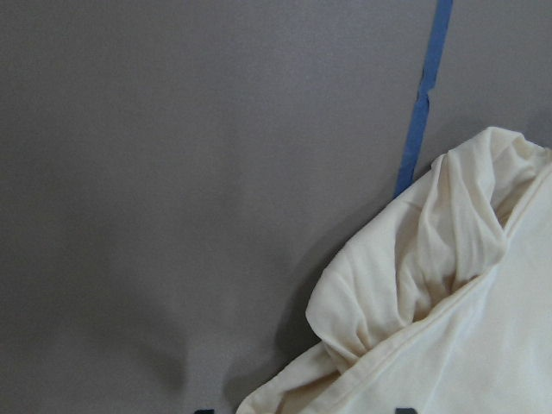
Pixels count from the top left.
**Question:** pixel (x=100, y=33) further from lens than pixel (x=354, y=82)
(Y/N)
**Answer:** N.

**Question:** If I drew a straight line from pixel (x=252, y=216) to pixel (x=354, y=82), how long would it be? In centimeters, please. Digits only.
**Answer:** 8.2

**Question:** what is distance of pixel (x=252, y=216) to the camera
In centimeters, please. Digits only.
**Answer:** 17.3

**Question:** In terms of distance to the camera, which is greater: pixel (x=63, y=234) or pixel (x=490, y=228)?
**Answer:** pixel (x=490, y=228)

